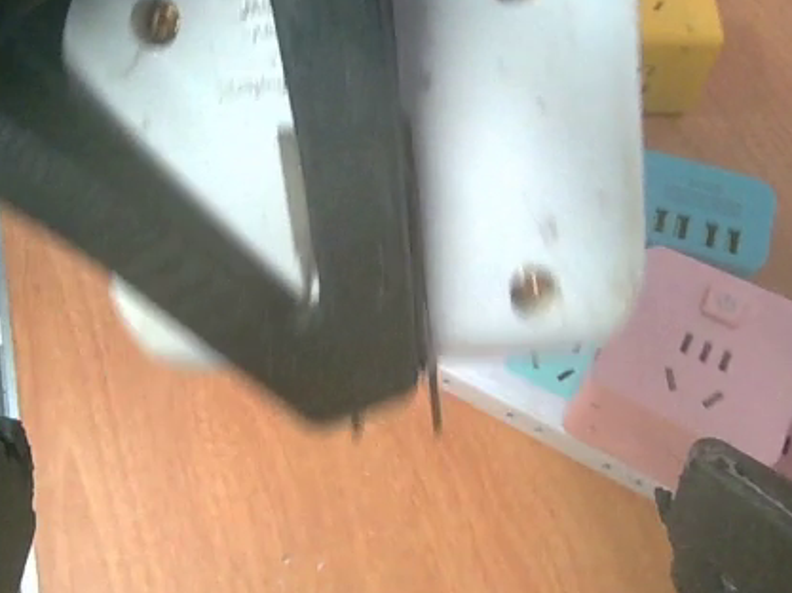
Query: Taking the pink-and-teal socket strip seen at x=703, y=362 as reference, does the rounded white plug seen at x=523, y=105 lie to the right or left of it in the picture?
1. left 2. right
Result: 1. left
Query: If a person carried the rounded white plug seen at x=523, y=105 to the pink-and-teal socket strip seen at x=703, y=362, would they be moving it farther from the camera or closer to the camera?
1. farther 2. closer
Result: 1. farther
